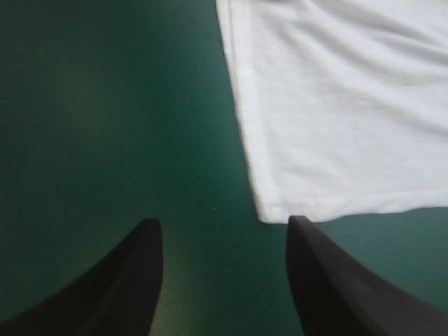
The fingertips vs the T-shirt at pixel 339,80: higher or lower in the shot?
lower
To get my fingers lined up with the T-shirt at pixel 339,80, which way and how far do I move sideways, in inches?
4.5 inches right
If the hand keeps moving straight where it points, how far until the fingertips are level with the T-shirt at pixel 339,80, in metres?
0.235 metres
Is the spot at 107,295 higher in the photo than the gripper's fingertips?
no
